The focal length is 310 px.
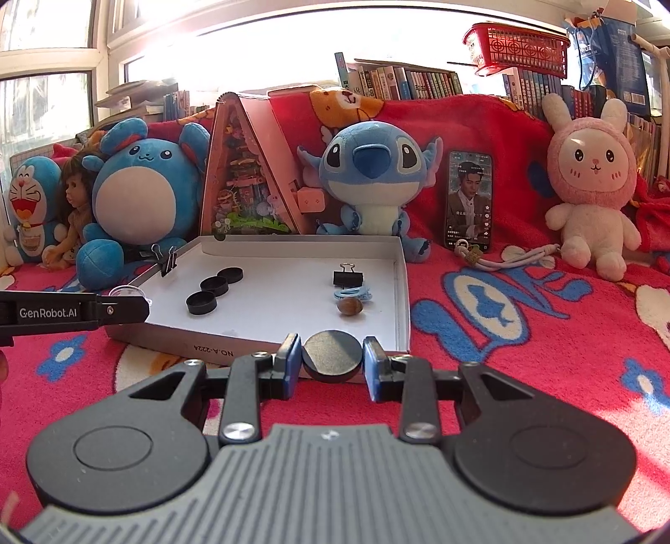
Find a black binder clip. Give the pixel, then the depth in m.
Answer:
(346,277), 0.354 m

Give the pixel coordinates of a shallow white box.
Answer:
(401,293)

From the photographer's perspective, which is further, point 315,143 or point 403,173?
point 315,143

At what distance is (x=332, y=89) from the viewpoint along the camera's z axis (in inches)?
18.64

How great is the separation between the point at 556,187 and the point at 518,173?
77mm

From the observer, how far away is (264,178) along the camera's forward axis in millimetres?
436

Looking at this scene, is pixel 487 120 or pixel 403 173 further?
pixel 487 120

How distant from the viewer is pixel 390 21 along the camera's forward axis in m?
0.55

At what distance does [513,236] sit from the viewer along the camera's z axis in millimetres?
441

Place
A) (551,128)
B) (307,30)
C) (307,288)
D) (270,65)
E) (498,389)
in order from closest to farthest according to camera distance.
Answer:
(498,389) → (307,288) → (551,128) → (307,30) → (270,65)

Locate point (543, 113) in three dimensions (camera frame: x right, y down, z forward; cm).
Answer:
(38.8, -28.0, 42.2)

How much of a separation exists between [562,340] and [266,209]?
412mm

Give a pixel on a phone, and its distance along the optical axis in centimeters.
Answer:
(468,201), 45.4 centimeters

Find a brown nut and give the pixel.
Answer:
(349,306)

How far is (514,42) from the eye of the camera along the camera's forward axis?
38.9 cm

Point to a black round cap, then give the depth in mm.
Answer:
[332, 356], 129 mm

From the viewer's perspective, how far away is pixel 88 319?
12.6 cm

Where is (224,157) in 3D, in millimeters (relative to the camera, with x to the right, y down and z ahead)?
(-157, -160, 426)

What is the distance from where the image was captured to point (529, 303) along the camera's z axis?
11.66 inches

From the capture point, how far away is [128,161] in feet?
1.31

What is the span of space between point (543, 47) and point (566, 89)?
9.4 centimetres

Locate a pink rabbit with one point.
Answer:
(594,180)

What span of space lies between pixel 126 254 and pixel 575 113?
87.1 cm
